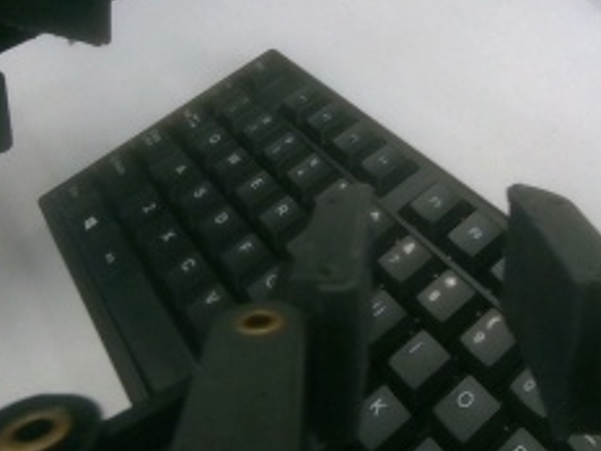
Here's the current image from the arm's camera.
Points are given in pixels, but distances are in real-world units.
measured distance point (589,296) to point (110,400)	17.7 cm
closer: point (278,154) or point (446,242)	Point (446,242)
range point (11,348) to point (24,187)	9.3 cm
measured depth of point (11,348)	23.4 cm
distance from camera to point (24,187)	29.6 cm
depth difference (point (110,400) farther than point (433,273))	3.2 cm
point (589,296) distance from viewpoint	6.9 cm
